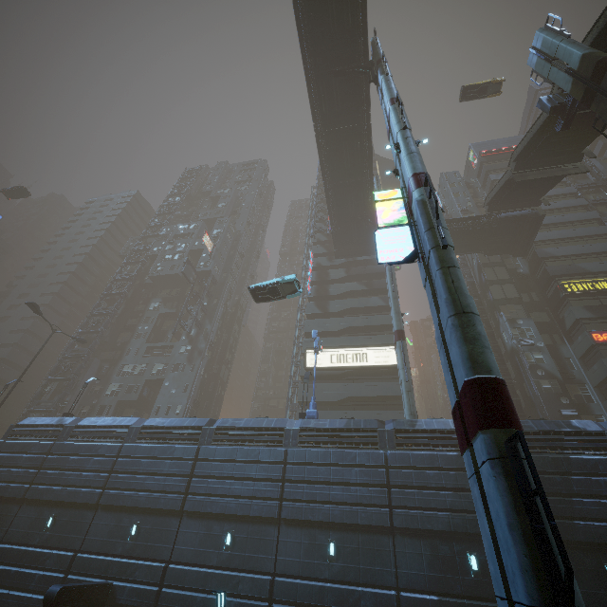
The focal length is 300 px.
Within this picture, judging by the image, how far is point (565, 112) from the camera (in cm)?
2012

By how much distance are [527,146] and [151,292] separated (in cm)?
5603

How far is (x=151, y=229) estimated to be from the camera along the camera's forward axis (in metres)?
69.6

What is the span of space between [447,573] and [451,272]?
1461 centimetres

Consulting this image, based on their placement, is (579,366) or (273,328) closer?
(579,366)

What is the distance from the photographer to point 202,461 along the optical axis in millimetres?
19688

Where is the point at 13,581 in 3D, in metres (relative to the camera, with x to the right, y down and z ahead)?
(-16.57, 15.92, 17.36)

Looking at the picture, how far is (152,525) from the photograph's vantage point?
17891 millimetres

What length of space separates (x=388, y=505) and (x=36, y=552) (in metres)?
20.9

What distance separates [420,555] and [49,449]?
25644 mm

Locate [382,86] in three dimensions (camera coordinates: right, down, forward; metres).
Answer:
(5.50, -15.04, 21.06)

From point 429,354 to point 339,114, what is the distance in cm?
6530

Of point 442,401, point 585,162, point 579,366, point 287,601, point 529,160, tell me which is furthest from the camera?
point 442,401

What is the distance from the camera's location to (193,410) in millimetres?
40469

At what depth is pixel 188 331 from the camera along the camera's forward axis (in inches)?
1705

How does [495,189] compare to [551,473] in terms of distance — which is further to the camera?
[495,189]

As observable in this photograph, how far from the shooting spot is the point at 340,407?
108ft

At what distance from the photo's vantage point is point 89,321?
50.2 metres

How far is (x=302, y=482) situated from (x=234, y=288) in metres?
45.5

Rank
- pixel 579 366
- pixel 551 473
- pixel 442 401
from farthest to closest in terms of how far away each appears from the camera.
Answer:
pixel 442 401
pixel 579 366
pixel 551 473

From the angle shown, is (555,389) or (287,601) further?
(555,389)

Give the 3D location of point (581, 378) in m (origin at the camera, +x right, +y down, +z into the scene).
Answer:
(27.04, 7.33, 29.48)

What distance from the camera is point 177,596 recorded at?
15422mm
